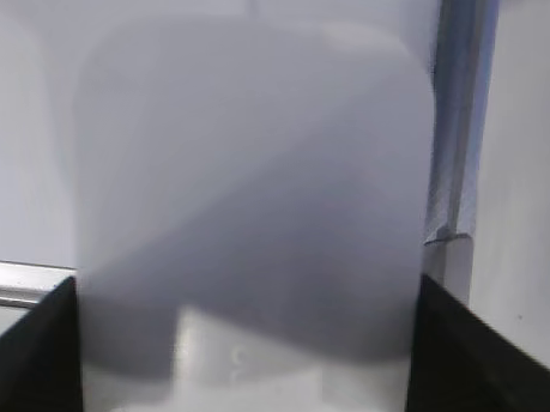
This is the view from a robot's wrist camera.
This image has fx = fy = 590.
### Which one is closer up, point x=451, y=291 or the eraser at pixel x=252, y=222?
eraser at pixel x=252, y=222

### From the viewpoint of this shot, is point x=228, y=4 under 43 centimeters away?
Yes.

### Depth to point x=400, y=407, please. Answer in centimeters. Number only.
11.3

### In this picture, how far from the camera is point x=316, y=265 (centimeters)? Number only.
10.6

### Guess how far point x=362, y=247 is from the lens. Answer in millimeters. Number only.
105

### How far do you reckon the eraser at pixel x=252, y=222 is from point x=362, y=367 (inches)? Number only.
1.3

